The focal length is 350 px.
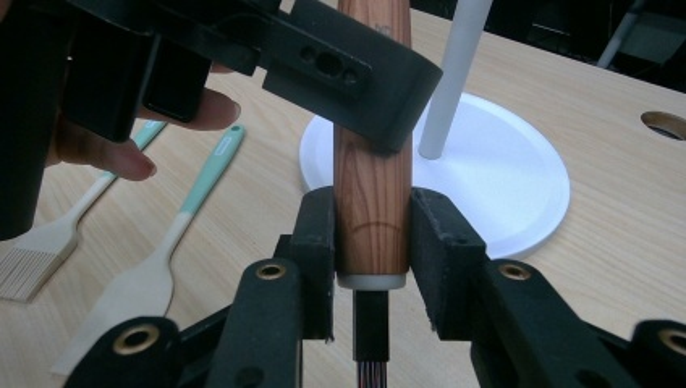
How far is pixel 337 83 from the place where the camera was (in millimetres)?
79

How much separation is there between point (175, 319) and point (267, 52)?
174 millimetres

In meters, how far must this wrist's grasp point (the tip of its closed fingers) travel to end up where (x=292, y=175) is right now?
0.172

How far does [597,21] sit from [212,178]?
2.094 metres

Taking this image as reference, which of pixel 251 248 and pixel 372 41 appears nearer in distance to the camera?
pixel 372 41

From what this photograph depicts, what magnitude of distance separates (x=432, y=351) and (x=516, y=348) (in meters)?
0.147

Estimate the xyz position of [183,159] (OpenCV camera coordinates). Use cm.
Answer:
(-12.9, -2.9, 28.7)

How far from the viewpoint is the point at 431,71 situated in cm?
8.5

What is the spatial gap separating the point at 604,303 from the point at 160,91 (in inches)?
10.07

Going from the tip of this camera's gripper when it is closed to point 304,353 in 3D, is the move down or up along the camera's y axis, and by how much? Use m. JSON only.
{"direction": "down", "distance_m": 0.075}

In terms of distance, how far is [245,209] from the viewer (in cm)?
25.1

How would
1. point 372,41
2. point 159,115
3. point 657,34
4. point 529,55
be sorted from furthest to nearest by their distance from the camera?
point 657,34 → point 529,55 → point 159,115 → point 372,41

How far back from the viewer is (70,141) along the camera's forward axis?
0.128 metres

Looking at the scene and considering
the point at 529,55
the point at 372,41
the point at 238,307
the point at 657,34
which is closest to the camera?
the point at 238,307

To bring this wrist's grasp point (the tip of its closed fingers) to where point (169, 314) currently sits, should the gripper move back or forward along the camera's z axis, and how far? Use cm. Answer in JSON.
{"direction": "forward", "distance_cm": 8.4}

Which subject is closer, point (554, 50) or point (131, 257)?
point (131, 257)

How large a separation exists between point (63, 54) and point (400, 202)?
10.3cm

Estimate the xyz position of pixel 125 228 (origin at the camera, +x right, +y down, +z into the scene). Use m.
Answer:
(-0.146, 0.023, 0.237)

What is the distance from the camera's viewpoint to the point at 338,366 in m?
0.180

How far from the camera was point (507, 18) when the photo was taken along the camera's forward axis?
5.308 ft

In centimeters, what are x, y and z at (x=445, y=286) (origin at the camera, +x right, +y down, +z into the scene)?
(2.2, 1.9, 7.3)

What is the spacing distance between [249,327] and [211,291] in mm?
168

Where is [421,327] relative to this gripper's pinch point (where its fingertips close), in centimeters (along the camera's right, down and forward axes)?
(3.6, 6.6, 8.3)

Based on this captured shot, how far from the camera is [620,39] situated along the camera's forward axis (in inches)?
50.19

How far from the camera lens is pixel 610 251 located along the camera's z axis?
0.765 ft

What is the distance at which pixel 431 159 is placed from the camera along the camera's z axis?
276 millimetres

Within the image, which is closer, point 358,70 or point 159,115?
point 358,70
